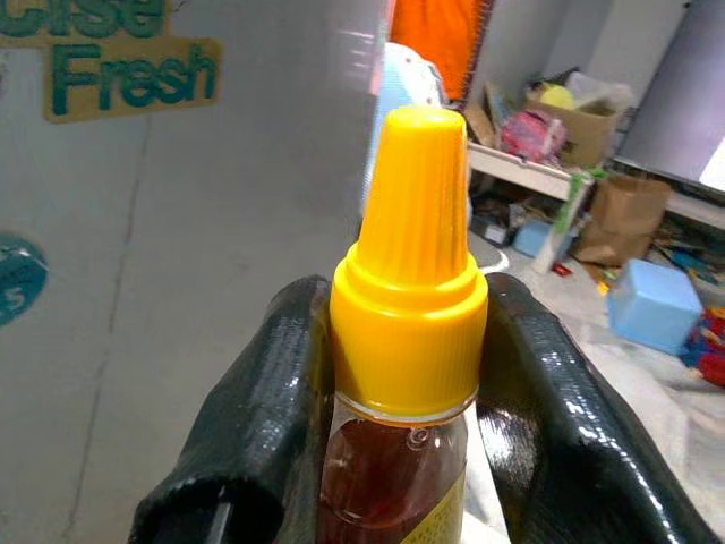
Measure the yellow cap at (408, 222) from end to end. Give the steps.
Physical size ≈ 5.2 cm
Edge pixels: (408, 107), (408, 419)
Size in pixels = 419 - 107 = 312 px
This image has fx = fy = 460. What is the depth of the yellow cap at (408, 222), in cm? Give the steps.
Depth = focal length · physical size / size in pixels = 460 · 5.2 / 312 = 7.7 cm
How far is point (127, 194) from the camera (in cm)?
30.0
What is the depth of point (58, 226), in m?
0.272
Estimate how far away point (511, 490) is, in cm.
7.3
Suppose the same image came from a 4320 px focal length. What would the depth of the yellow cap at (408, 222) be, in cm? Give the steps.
Depth = focal length · physical size / size in pixels = 4320 · 5.2 / 312 = 72.0 cm
